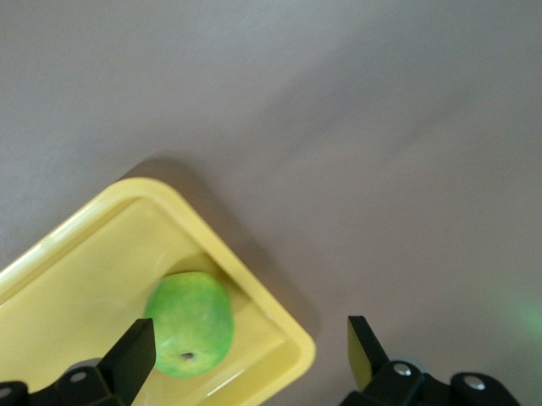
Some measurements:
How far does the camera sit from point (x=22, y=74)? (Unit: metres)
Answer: It's 0.229 m away.
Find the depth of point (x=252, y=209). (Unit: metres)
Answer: Point (x=252, y=209) sits about 0.298 m away.
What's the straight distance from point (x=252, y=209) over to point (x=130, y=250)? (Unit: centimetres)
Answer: 11.2 cm or so.
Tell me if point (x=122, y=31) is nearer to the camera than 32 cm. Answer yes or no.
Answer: Yes
